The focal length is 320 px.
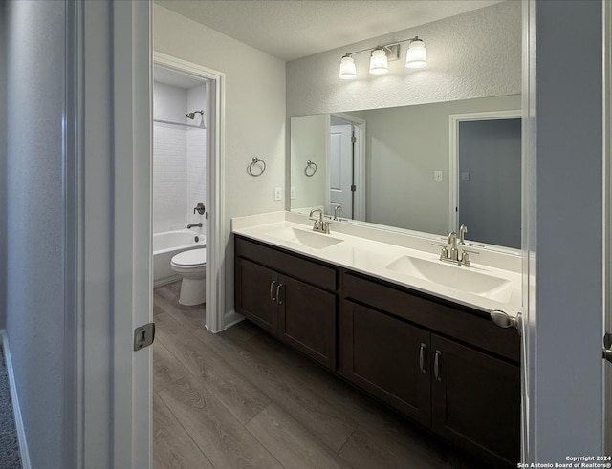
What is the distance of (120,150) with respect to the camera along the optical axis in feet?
2.05

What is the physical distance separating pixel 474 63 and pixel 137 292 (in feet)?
6.88

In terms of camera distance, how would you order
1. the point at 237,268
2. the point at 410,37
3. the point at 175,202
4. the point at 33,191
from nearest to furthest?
the point at 33,191, the point at 410,37, the point at 237,268, the point at 175,202

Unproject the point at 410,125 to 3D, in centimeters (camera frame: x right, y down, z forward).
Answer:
(70, -73, 216)

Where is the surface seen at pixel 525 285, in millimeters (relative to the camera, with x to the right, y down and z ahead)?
(446, 103, 657)

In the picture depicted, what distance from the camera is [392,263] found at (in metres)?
1.88

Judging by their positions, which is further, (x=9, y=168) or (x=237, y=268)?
(x=237, y=268)

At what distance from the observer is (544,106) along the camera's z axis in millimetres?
406

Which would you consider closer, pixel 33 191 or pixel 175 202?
pixel 33 191

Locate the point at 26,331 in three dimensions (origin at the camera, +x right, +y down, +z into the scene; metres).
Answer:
(-1.11, 0.39, 1.28)

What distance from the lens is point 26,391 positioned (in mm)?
1313

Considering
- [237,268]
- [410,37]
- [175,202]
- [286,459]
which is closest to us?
[286,459]

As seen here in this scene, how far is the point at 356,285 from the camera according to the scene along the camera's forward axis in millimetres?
1742

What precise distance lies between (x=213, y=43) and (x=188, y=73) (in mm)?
323

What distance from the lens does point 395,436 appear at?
162 centimetres

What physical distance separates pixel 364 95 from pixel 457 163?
85 cm

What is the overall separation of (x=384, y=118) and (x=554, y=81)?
199 cm

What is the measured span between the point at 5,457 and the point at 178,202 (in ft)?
10.6

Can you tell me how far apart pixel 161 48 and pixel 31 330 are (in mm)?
1776

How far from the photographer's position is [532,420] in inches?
19.4

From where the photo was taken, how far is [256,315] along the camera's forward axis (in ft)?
8.14

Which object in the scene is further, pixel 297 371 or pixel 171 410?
pixel 297 371

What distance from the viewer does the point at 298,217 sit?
9.51ft
